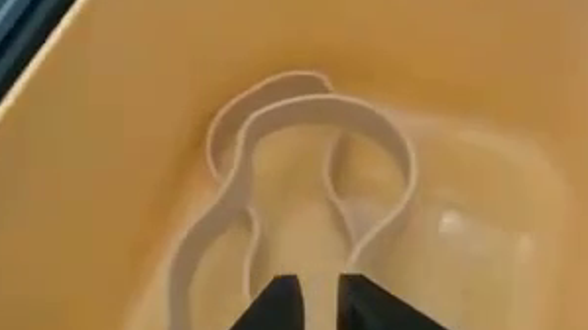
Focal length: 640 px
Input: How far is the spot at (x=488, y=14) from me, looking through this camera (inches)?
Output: 7.1 inches
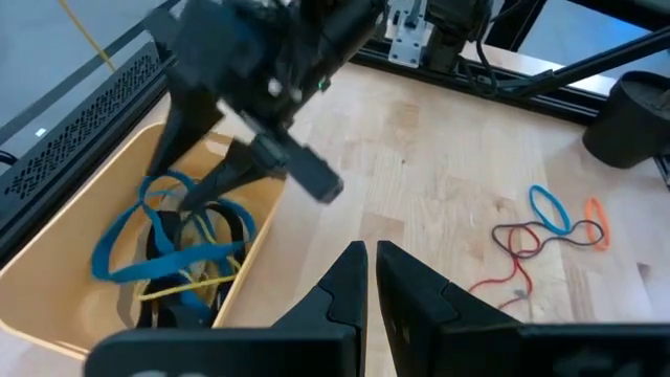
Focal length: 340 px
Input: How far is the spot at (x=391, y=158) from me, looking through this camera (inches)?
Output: 17.3 inches
